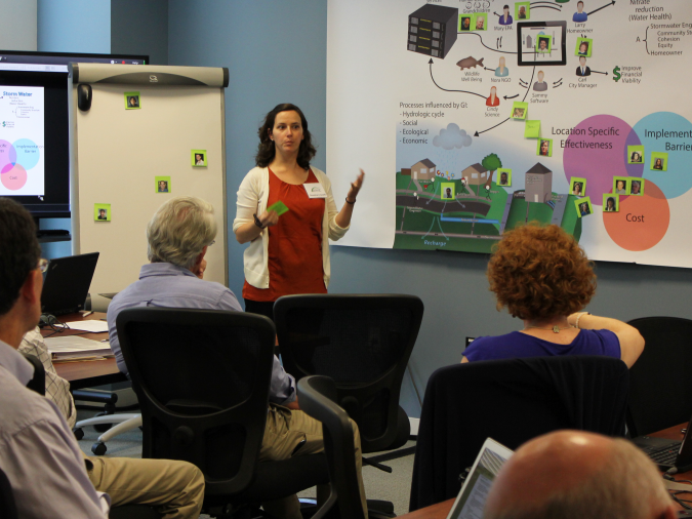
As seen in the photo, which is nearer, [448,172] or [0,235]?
[0,235]

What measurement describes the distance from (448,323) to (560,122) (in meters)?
1.19

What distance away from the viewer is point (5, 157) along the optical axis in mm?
4187

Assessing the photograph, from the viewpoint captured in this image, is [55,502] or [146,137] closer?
[55,502]

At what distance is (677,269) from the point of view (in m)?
3.26

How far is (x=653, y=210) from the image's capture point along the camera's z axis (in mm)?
3268

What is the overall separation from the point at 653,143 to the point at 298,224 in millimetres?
1703

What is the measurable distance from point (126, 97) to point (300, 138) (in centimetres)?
105

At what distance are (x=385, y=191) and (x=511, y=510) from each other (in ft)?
11.4

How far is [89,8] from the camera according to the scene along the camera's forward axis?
458 centimetres

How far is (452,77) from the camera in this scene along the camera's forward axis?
374cm

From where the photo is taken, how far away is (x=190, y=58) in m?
4.83

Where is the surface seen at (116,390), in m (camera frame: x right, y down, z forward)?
(-1.46, 0.83, 4.49)

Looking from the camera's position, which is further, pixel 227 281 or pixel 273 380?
pixel 227 281

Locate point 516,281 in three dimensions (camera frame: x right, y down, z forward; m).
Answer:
(0.42, 0.05, 1.77)

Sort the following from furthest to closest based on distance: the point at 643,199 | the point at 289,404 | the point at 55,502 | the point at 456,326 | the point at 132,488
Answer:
the point at 456,326 → the point at 643,199 → the point at 289,404 → the point at 132,488 → the point at 55,502

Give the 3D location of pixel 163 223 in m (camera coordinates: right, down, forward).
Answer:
(-0.58, -0.12, 2.25)

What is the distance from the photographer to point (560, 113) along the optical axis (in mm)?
3475

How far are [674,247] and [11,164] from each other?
3619 millimetres

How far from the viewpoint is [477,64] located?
12.0ft

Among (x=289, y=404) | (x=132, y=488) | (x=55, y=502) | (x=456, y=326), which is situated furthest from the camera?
(x=456, y=326)

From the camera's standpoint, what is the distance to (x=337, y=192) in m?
4.19

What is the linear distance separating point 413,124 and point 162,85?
143cm
